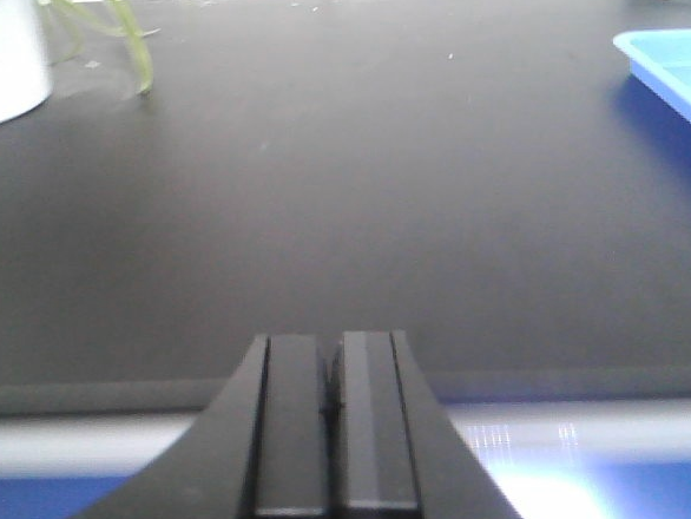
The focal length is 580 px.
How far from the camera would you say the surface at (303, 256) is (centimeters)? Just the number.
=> 36.2
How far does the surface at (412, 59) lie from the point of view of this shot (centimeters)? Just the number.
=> 63.2
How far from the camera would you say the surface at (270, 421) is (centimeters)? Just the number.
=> 9.5
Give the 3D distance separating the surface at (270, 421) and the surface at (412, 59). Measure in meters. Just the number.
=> 0.598
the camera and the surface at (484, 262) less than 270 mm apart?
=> Nope
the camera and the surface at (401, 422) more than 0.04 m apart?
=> Yep
